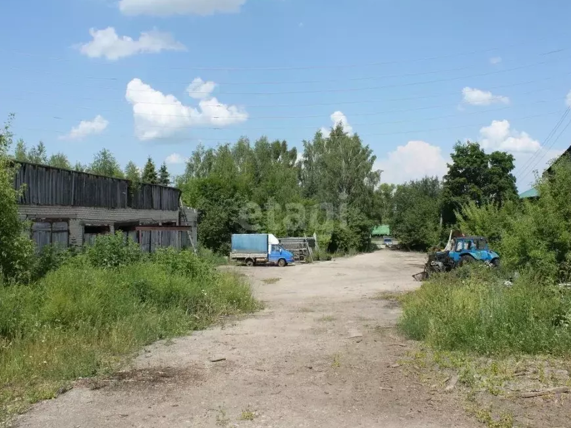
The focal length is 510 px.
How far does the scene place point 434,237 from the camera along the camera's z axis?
54200 mm

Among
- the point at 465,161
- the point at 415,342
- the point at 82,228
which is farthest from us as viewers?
the point at 465,161

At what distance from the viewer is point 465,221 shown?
36.6 m

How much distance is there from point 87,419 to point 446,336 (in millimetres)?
5939

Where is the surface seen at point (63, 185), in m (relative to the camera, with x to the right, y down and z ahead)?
(-8.36, -1.08, 19.45)

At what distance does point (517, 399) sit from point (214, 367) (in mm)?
4442

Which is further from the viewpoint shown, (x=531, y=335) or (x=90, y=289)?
(x=90, y=289)

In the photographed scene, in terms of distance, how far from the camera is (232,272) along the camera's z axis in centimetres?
2037

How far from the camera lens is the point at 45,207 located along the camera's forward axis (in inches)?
726

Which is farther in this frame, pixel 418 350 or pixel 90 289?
pixel 90 289

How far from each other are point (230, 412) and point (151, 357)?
333cm

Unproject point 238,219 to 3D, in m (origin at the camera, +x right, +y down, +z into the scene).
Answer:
(-3.58, 0.42, 38.82)

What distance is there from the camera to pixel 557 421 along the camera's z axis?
17.7 feet

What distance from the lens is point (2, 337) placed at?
9.13 m

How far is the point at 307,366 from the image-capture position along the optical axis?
26.7 feet

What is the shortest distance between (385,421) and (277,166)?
53794 mm

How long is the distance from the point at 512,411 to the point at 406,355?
123 inches

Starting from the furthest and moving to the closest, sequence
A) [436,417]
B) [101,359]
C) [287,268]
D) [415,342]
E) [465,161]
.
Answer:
[465,161], [287,268], [415,342], [101,359], [436,417]

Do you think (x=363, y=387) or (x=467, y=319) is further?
(x=467, y=319)

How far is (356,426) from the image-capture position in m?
5.50

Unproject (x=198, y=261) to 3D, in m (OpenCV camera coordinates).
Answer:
(-2.67, 1.47, 15.82)

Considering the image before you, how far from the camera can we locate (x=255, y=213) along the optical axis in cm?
4064

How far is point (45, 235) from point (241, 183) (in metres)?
26.7
